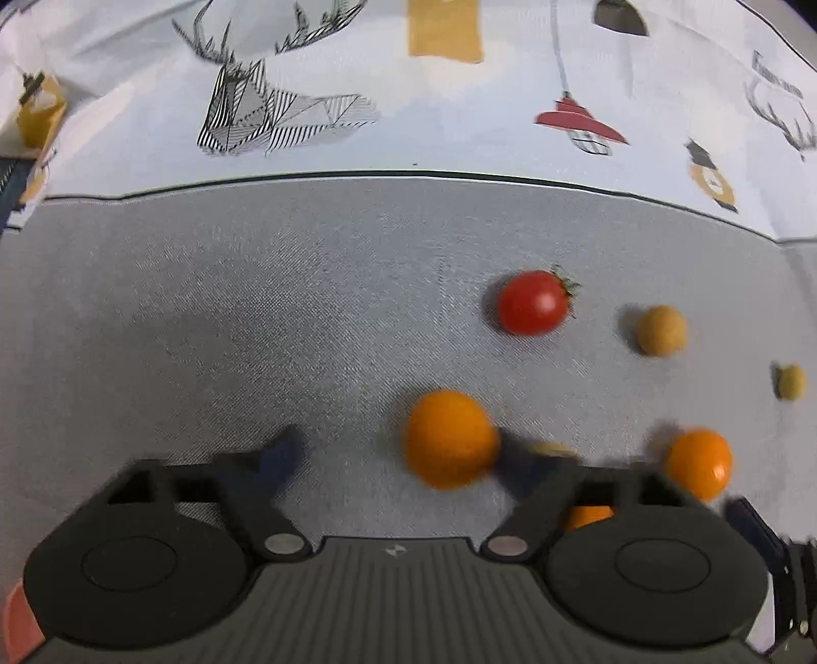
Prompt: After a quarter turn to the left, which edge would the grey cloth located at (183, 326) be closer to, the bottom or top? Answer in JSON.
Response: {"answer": "bottom"}

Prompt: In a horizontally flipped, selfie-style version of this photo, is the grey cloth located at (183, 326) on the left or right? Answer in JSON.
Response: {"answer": "right"}

